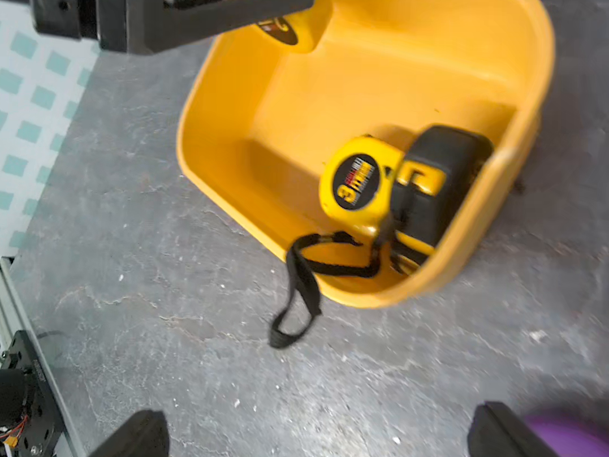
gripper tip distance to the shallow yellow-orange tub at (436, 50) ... 241 mm
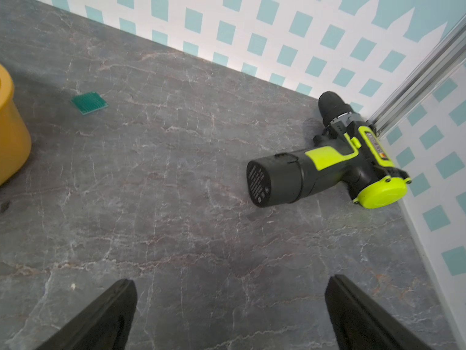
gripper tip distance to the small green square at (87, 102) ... 265 mm
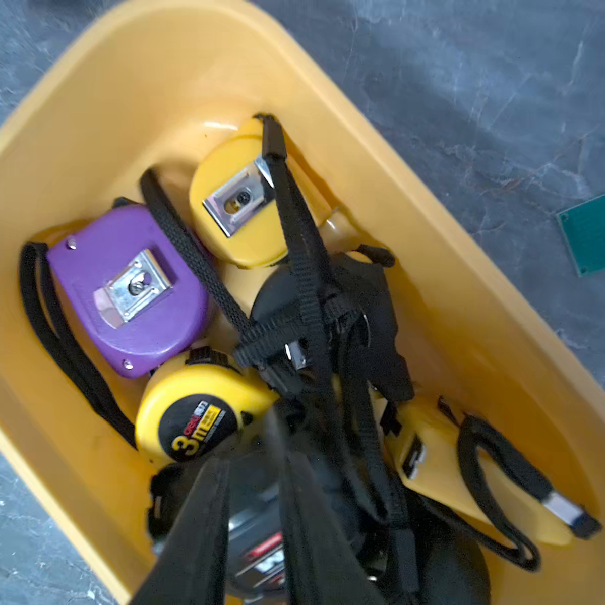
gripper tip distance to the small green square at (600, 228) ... 190 mm
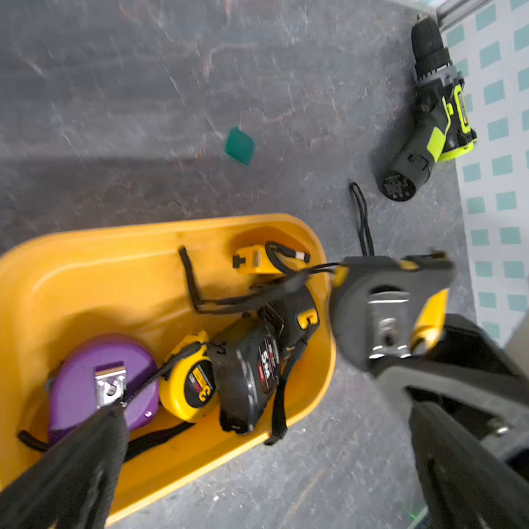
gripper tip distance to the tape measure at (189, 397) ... 154 mm
